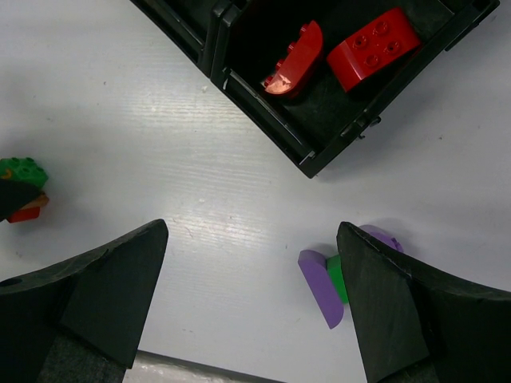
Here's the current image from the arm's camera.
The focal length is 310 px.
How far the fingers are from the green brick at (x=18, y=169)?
~29.6 cm

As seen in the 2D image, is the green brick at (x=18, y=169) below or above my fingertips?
above

